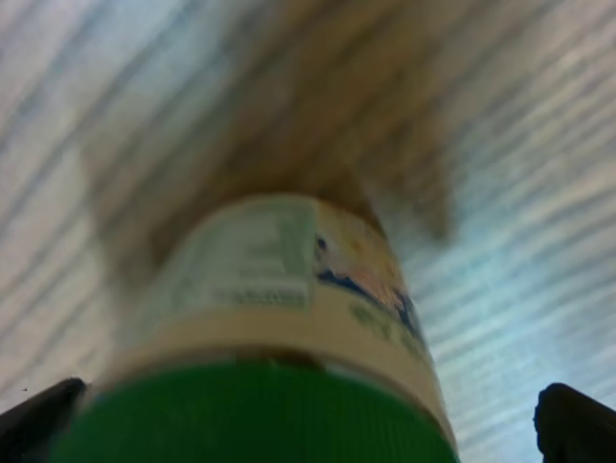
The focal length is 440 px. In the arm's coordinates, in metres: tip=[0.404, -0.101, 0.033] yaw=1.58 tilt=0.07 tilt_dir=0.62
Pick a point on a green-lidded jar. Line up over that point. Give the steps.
Green-lidded jar: at (269, 387)
Where the gripper would land: (321, 302)
Error right in the picture ≈ -0.008 m
Error up in the picture ≈ 0.033 m (measured in the arm's xy plane; from this camera angle, the point appears below the landing spot)
Picture right, in the arm's axes = (cos(yaw), sin(yaw)) = (cos(1.58), sin(1.58)) = (-0.009, 1.000)
Picture up, in the arm's axes = (-sin(yaw), cos(yaw)) = (-1.000, -0.009)
Move = error right × picture right + error up × picture up = -0.008 × (-0.009, 1.000) + 0.033 × (-1.000, -0.009) = (-0.033, -0.008) m
Goal = tip + move = (0.404, -0.101) + (-0.033, -0.008) = (0.371, -0.109) m
Distance to move = √((-0.033)² + (-0.008)²) = 0.034 m
Lined up to begin with (within 0.02 m)? 0.034 ≥ 0.02, so no
